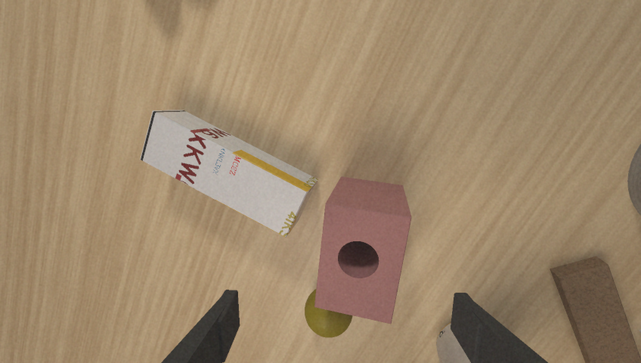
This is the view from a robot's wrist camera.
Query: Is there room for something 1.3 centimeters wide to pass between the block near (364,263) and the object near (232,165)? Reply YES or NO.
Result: YES
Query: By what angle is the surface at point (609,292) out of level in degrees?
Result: 0°
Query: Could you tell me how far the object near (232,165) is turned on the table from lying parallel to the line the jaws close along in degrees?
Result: 25°
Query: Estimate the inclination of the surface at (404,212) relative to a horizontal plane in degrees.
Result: 89°
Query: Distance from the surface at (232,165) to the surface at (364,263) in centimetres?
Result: 11.4 centimeters
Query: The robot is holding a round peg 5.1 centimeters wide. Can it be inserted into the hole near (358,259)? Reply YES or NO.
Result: NO
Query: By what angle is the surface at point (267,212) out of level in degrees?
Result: 0°
